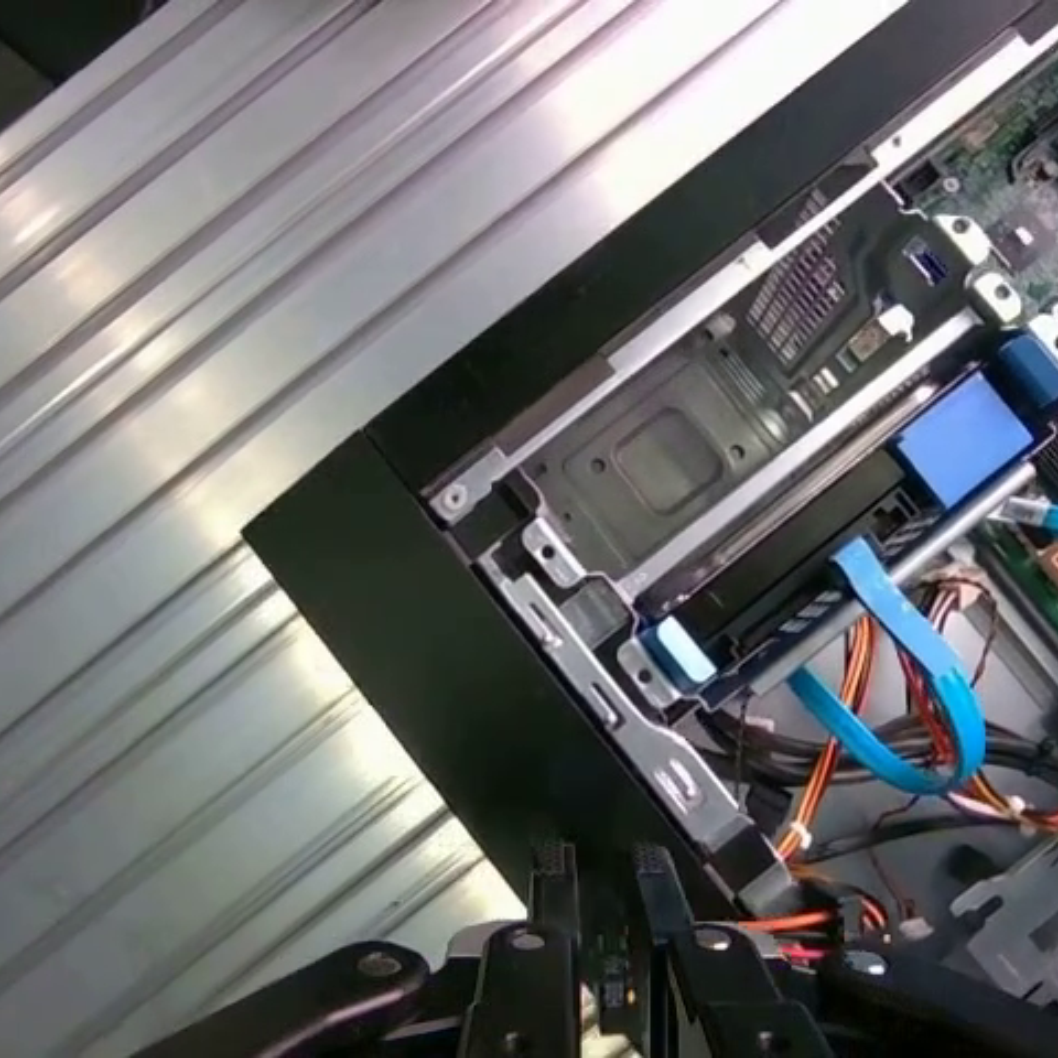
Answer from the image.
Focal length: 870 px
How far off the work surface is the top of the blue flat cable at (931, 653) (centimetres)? 17.4 cm
